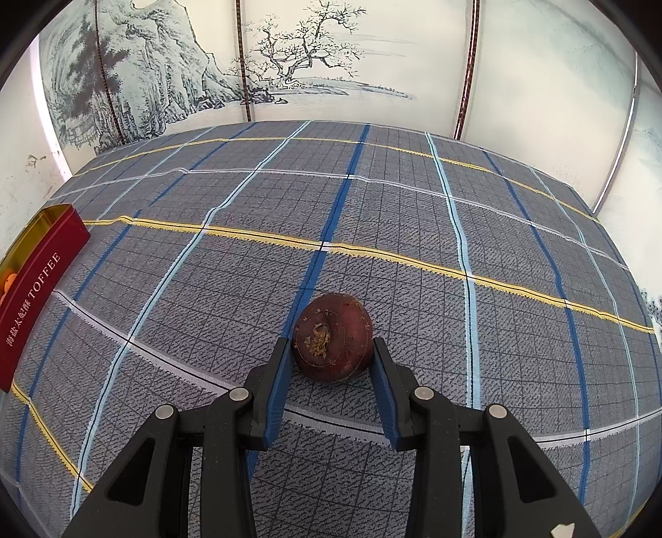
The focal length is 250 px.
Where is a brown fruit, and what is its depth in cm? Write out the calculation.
Location: (332, 339)
Endpoints: (329, 293), (335, 381)
Span in pixels = sqrt((335 - 329)^2 + (381 - 293)^2) = 88 px
Actual span: about 3.9 cm
Depth = focal length * actual span / span in pixels = 250 * 3.9 / 88 = 11.1 cm
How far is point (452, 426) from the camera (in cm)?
5.8
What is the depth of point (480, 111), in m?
0.37
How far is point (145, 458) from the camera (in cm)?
4.4
